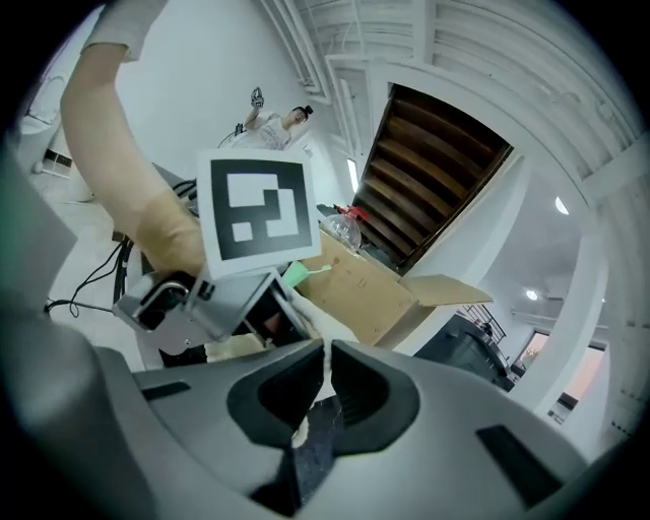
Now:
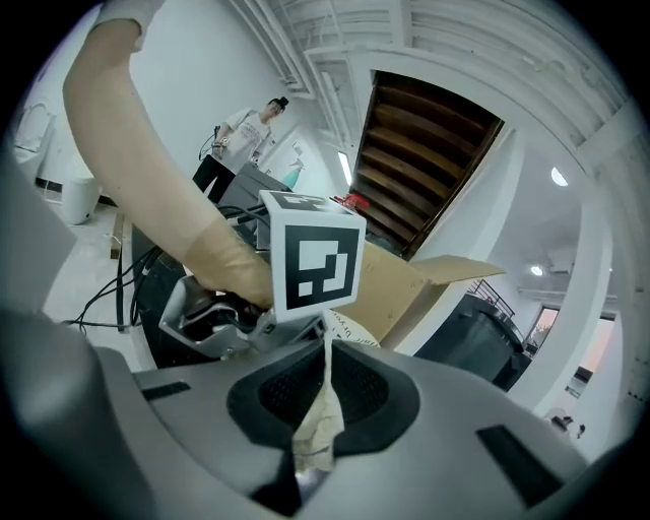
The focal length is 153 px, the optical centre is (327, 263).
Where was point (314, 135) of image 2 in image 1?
[326, 140]
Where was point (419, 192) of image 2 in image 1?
[422, 208]
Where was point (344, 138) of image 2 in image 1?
[355, 146]
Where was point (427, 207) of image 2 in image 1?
[428, 223]
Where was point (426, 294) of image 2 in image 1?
[412, 313]
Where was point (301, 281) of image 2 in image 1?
moved
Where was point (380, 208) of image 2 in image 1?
[382, 219]
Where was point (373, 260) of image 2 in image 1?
[366, 274]
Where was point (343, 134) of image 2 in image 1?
[354, 142]
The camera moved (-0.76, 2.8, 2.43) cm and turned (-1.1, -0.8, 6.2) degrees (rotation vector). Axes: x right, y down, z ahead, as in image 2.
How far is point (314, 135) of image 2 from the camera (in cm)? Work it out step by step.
In image 1: (326, 140)
Lens distortion: too large to triangulate
Depth by eye: about 244.4 cm
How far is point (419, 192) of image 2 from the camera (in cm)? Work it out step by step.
In image 1: (422, 208)
Lens distortion: too large to triangulate
Depth by eye: about 162.9 cm
